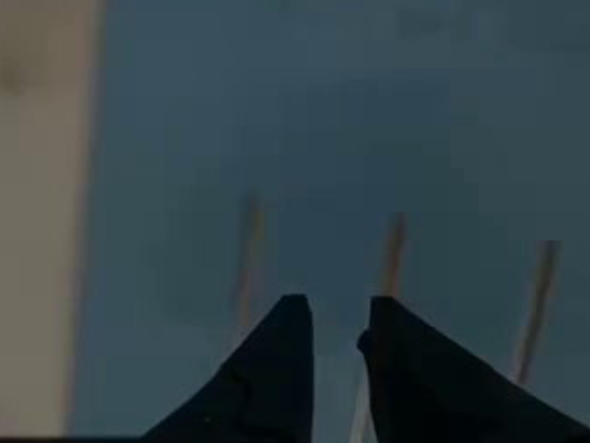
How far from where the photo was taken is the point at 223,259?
124mm

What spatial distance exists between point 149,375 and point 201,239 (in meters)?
0.034

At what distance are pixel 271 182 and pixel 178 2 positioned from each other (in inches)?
1.61

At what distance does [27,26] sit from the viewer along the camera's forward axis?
123 mm

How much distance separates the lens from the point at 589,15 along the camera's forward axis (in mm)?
109

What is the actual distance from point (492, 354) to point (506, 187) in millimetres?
35

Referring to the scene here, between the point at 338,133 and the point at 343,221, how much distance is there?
0.059ft

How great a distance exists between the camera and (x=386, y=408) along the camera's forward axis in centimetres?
9.2

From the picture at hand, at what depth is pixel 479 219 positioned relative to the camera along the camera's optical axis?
11.6 cm

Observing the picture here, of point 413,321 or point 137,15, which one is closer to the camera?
point 413,321

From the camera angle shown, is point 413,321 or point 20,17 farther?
point 20,17

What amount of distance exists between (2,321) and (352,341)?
81 mm

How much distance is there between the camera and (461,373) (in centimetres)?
7.3

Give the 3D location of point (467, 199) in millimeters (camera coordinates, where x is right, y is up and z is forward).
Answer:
(34, 4, 116)

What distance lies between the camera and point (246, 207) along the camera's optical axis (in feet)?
0.399

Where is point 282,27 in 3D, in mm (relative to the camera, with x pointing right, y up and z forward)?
(-3, 38, 115)

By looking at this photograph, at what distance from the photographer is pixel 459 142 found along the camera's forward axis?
11.5cm

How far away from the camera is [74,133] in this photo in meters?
0.124

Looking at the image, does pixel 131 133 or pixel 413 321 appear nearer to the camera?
pixel 413 321

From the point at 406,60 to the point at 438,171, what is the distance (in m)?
0.023

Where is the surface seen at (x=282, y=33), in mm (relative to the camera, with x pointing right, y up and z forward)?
(-3, 37, 115)
